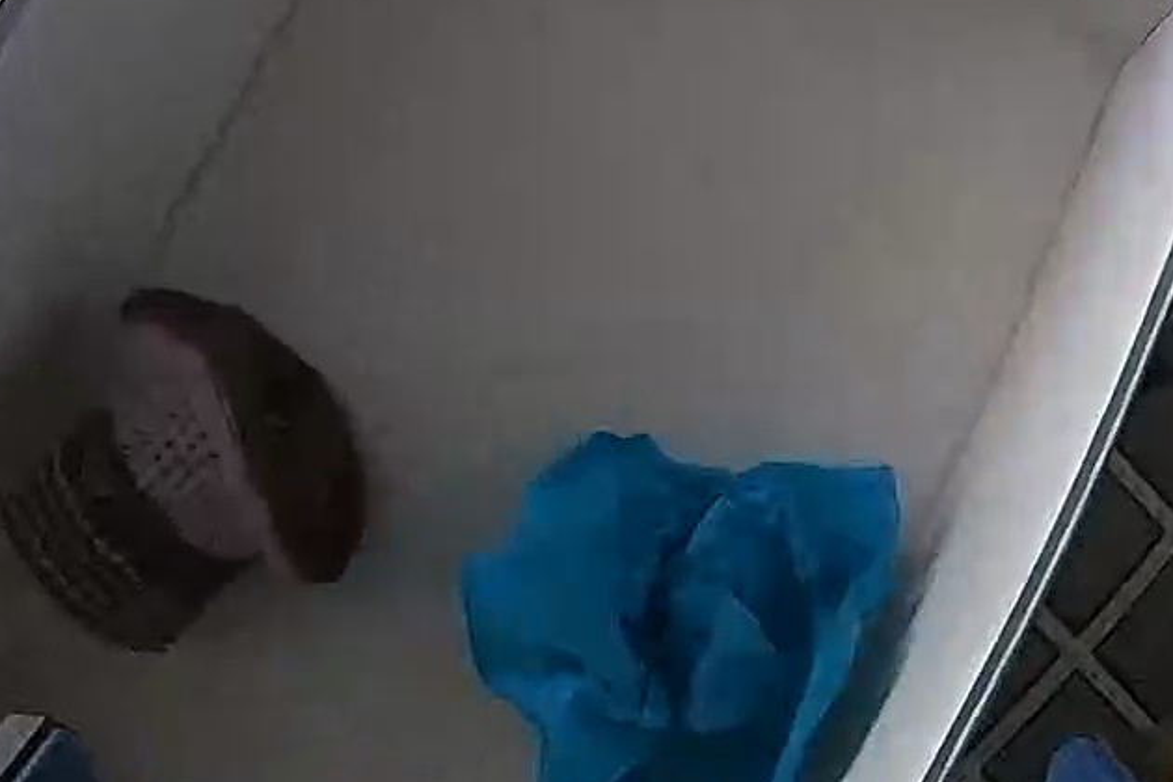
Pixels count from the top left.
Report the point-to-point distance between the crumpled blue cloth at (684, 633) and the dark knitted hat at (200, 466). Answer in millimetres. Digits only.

101

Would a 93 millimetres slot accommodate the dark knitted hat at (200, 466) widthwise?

Yes

